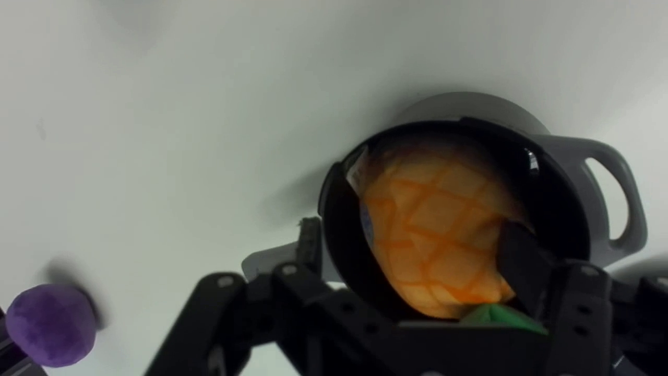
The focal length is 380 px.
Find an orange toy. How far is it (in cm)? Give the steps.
Position in the image: (439, 202)
Endpoints: (416, 140), (474, 306)
Size in pixels = √((474 - 416)² + (306 - 140)²) = 176 px
True size ≈ 7.8 cm
Depth = focal length · true size / size in pixels = 380 · 7.8 / 176 = 16.8 cm
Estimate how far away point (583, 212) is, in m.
0.146
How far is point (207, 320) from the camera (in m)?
0.096
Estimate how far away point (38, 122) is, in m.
0.345
